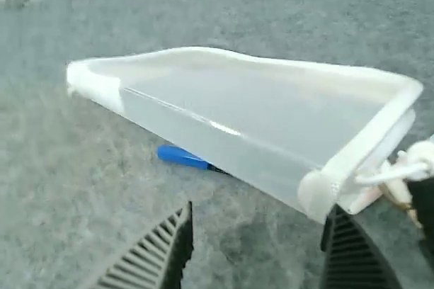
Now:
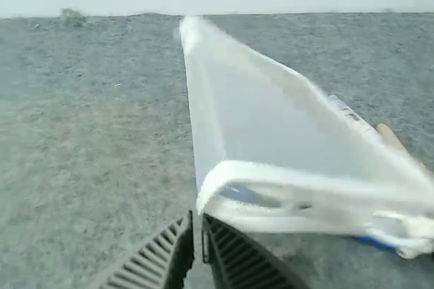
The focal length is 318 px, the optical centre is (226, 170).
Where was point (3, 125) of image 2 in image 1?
out of view
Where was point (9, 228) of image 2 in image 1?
out of view
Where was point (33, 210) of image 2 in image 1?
out of view
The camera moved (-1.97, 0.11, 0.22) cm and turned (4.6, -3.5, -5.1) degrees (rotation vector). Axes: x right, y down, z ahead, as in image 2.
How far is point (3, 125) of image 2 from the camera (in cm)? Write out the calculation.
In image 1: out of view, so can't triangulate
Depth by eye ~ 31.5 cm
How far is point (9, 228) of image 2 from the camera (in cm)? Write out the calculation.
In image 1: out of view, so can't triangulate
Depth by eye ~ 24.5 cm
